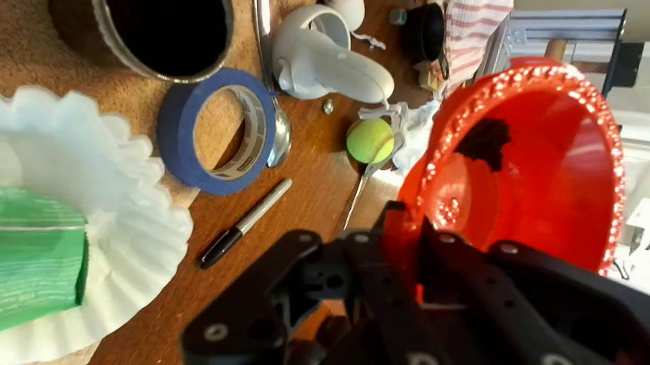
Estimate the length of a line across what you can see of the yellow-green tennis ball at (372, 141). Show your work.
True size ≈ 6.4 cm
Endpoints: (346, 141), (394, 141)
Apparent size = 394 − 346 = 48 px
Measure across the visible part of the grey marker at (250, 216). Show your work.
True size ≈ 13.2 cm
Endpoints: (199, 267), (288, 179)
Apparent size = √((288 − 199)² + (267 − 179)²) = 125 px
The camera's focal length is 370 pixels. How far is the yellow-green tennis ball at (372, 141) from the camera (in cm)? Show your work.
Distance = focal length × true size ÷ apparent size = 370 × 6.4 ÷ 48 = 49.3 cm
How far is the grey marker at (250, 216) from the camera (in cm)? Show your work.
Distance = focal length × true size ÷ apparent size = 370 × 13.2 ÷ 125 = 39.1 cm
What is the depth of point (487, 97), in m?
0.14
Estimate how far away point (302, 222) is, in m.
0.47
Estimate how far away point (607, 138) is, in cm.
16.4
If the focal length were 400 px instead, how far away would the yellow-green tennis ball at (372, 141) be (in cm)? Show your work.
Distance = focal length × true size ÷ apparent size = 400 × 6.4 ÷ 48 = 53.3 cm
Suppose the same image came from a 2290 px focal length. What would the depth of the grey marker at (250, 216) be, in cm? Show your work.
Distance = focal length × true size ÷ apparent size = 2290 × 13.2 ÷ 125 = 241.8 cm
